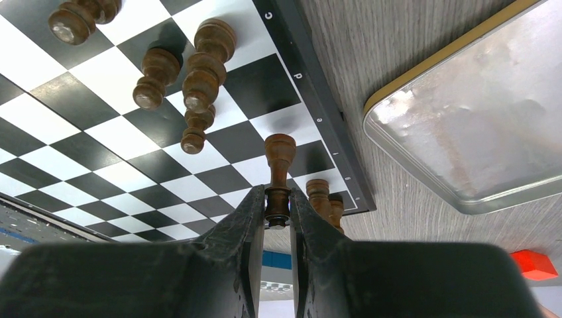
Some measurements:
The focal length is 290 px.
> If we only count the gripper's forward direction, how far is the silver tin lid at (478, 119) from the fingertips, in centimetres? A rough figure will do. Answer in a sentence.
The forward distance from the fingertips along the approach axis to the silver tin lid at (478, 119) is 5 centimetres.
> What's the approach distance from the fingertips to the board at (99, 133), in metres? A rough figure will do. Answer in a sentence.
Along where the gripper points, the separation between its tips and the board at (99, 133) is 0.04 metres.
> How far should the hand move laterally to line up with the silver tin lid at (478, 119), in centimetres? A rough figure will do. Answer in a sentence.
To be in line with the silver tin lid at (478, 119), the fingertips should slide 12 centimetres right.
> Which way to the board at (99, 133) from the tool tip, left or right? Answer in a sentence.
From the hand's current position, the board at (99, 133) is to the left.
